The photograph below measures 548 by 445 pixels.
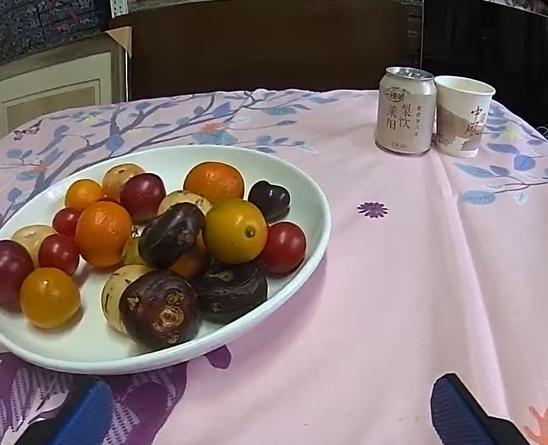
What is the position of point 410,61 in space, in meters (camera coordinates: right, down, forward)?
(0.396, -0.482, 1.056)

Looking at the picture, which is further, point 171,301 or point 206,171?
point 206,171

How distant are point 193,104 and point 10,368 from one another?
0.460 meters

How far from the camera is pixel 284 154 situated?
0.426 meters

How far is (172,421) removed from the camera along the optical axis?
175 mm

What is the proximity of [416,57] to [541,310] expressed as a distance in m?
1.026

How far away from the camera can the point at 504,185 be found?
360 millimetres

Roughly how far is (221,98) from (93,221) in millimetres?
385

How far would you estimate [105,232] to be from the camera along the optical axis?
0.247 metres

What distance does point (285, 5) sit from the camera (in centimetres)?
102.8

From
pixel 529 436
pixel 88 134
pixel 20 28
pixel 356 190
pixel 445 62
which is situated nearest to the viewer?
pixel 529 436

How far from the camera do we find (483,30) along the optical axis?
0.883 m

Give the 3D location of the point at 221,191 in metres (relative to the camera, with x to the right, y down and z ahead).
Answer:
(-0.038, -0.023, 0.289)

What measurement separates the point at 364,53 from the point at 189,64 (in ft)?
1.678

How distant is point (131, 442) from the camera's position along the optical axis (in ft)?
0.542

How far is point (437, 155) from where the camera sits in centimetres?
42.6

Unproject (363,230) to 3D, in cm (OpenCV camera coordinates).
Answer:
(7.0, 0.5, 30.6)

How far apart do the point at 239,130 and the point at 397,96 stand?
0.634 feet

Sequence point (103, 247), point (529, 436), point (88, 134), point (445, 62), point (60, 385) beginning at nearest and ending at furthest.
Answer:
point (529, 436), point (60, 385), point (103, 247), point (88, 134), point (445, 62)

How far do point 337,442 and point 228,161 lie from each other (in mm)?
259

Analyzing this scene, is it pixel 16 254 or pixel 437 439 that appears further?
pixel 16 254

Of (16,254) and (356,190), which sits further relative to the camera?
(356,190)

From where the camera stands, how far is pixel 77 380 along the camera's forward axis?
19.6 centimetres
